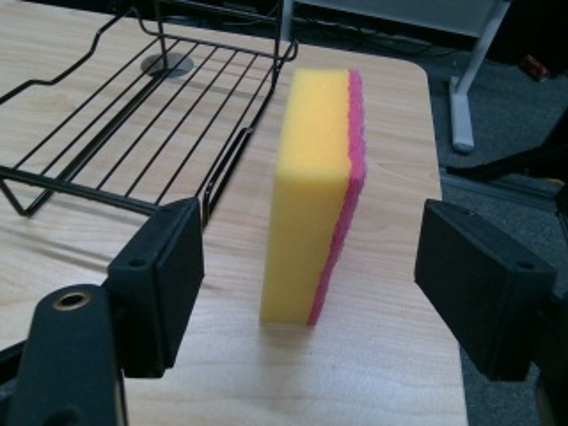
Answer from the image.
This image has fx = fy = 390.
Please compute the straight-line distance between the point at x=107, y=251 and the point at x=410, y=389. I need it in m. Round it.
Close to 0.18 m.
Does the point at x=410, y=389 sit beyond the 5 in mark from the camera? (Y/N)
Y.
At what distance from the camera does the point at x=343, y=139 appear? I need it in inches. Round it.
5 in, roughly.
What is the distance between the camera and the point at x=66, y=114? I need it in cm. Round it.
About 31 cm.
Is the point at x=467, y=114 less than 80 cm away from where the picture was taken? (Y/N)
N.
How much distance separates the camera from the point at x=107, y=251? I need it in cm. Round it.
Looks like 22 cm.
